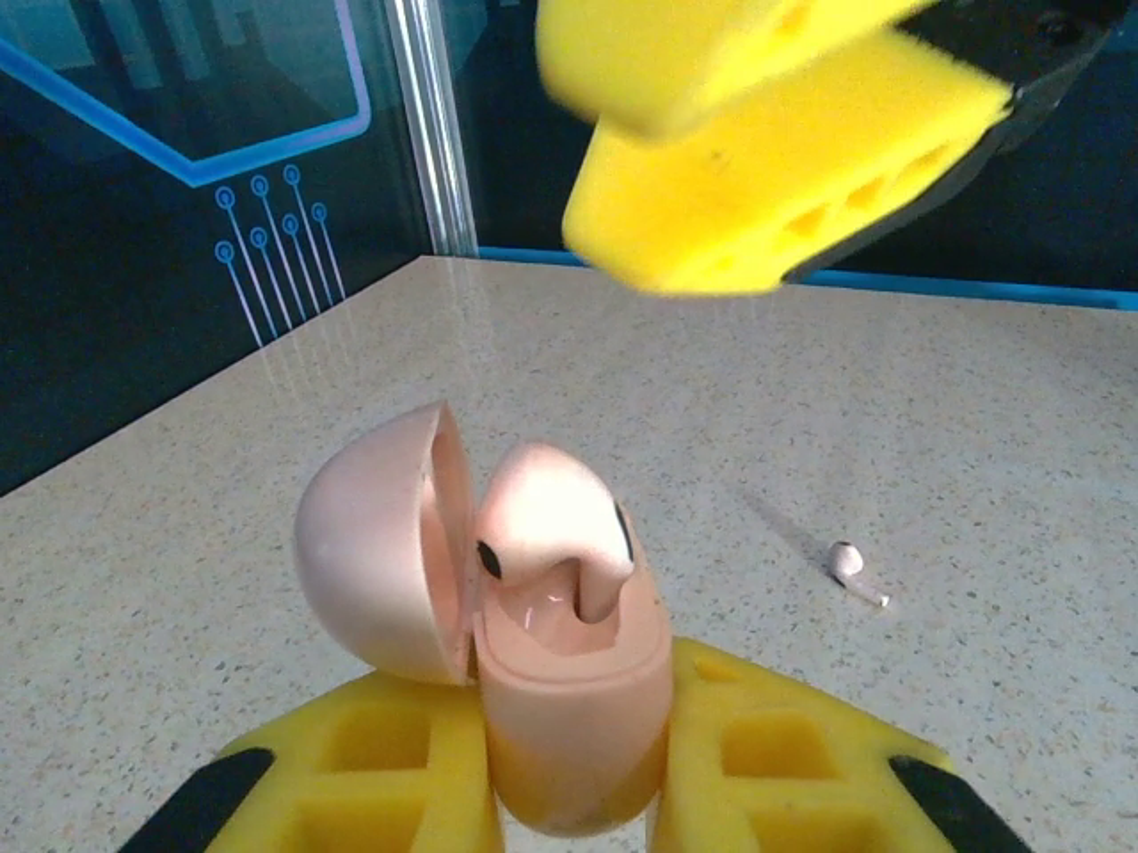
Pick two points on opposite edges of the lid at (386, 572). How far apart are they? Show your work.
Real span ≈ 2.6 cm
Edge pixels: (379, 426), (391, 673)
Span in the image = √((391 − 379)² + (673 − 426)²) = 247 px
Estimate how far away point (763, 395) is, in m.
0.46
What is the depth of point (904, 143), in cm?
9.2
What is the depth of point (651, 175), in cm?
9.1
